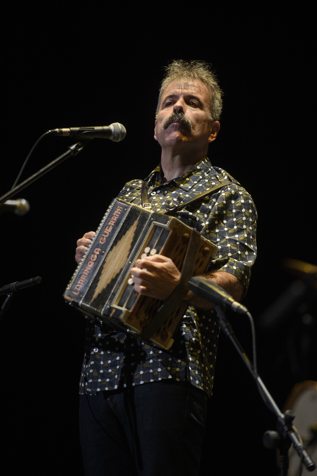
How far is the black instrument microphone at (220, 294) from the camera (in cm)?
462.8
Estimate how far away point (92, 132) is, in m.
4.941
